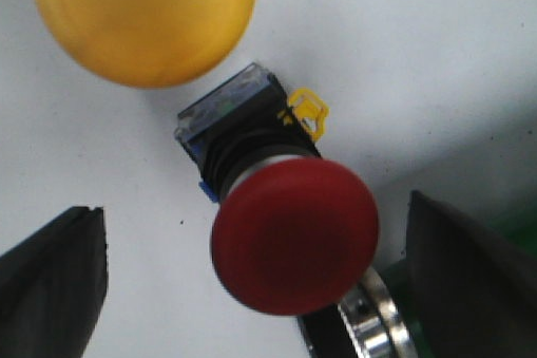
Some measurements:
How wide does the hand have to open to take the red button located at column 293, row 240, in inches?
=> 1.4
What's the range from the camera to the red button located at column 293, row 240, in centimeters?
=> 11.2
